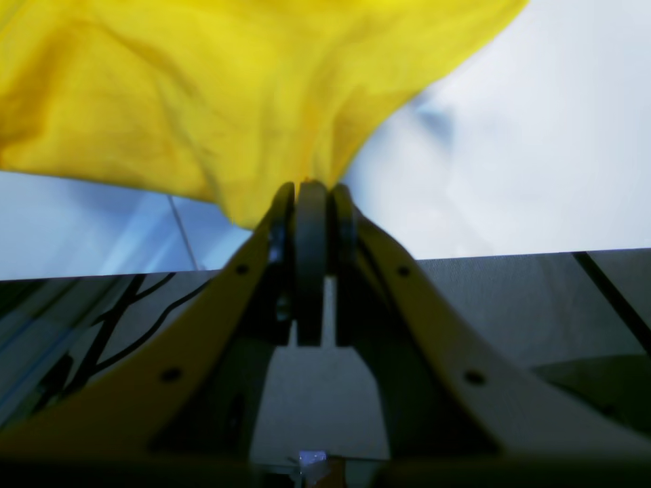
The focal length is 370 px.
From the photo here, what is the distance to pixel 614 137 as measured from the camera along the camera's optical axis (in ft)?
0.493

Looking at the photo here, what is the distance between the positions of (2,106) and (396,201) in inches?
6.60

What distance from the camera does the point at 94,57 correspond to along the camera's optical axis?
0.143 metres

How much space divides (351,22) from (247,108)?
0.051 m

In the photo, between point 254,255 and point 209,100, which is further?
point 209,100

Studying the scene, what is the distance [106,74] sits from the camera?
0.467 feet

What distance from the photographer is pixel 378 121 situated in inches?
5.85

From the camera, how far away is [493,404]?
0.051 metres

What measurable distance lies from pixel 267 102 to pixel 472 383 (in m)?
0.129

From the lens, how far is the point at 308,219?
89 mm

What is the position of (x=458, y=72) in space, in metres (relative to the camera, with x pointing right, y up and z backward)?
(0.050, 0.065, -0.142)

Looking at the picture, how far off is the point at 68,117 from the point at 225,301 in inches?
5.15

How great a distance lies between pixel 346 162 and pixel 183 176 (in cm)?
7.4

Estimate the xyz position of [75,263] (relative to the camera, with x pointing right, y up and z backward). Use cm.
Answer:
(-13.3, -1.0, -19.5)

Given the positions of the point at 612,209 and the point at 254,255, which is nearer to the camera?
the point at 254,255

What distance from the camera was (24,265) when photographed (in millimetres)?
198

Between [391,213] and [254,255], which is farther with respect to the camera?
[391,213]

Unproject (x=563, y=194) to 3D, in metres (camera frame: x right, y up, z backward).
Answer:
(0.105, 0.022, -0.164)

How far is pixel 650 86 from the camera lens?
14.0 centimetres

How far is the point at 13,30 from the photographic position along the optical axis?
0.138 metres

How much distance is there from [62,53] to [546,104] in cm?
19.1
